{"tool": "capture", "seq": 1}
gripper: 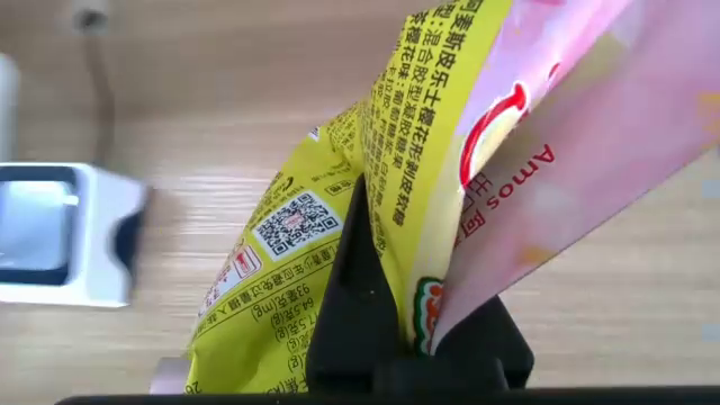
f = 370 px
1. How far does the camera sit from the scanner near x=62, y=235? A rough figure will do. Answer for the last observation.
280 millimeters.
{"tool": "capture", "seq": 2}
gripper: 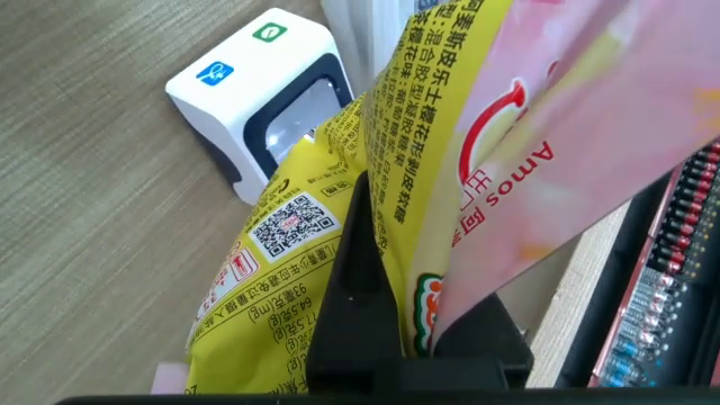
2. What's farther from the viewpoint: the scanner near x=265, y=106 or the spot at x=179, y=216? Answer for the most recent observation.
The spot at x=179, y=216.
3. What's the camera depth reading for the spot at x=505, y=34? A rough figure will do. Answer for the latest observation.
54 millimeters.
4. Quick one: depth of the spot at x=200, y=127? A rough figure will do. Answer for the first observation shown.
351 millimeters.
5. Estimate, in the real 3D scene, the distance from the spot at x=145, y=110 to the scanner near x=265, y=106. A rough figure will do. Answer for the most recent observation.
71 millimeters.
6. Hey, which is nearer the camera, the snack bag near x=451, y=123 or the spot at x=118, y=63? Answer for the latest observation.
The snack bag near x=451, y=123.
